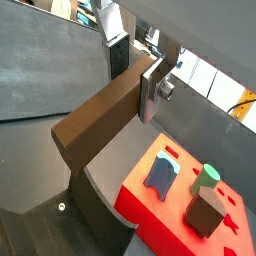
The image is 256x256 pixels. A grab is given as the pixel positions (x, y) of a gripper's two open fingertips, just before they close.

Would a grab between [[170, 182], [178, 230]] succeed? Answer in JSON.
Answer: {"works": false, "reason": "misses"}

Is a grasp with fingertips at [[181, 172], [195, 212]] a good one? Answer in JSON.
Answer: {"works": false, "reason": "finger_hits_object"}

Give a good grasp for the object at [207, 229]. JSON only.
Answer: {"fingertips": [[185, 194], [220, 237]]}

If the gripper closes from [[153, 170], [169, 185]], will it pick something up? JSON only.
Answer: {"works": false, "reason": "too_narrow"}

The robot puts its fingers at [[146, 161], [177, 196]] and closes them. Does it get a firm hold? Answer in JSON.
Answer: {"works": true}

